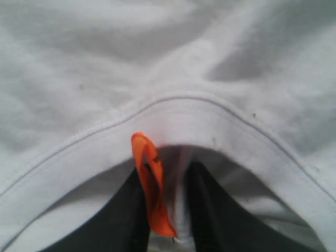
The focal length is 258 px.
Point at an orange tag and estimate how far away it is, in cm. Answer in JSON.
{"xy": [150, 184], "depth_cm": 10.2}
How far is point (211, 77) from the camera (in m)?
0.104
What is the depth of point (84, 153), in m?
0.112
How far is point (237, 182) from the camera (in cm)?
11.2
